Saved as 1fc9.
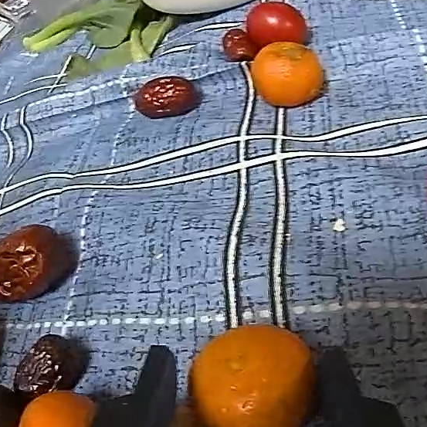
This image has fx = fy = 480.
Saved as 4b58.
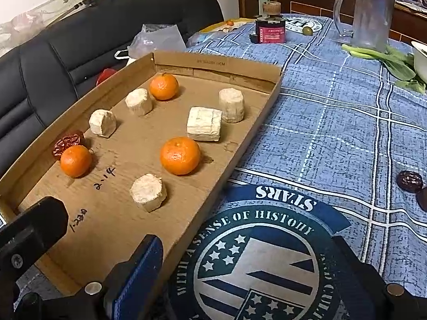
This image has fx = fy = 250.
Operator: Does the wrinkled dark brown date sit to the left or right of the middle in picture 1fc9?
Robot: left
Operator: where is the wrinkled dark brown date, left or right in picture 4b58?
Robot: right
